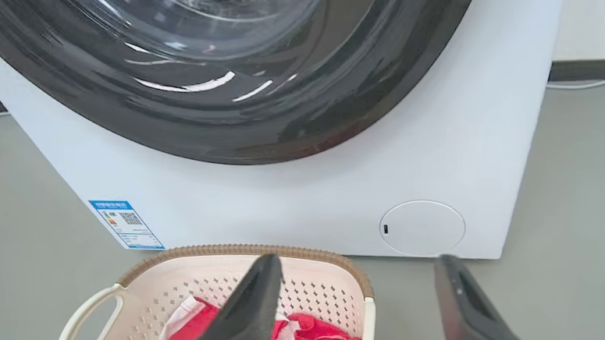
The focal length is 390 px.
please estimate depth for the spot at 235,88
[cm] 37.3
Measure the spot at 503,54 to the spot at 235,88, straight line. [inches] 9.1
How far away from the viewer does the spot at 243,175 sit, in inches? 18.3
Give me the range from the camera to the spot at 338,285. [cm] 36.2
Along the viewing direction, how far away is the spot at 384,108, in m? 0.344
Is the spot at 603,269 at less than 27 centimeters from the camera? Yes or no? No.
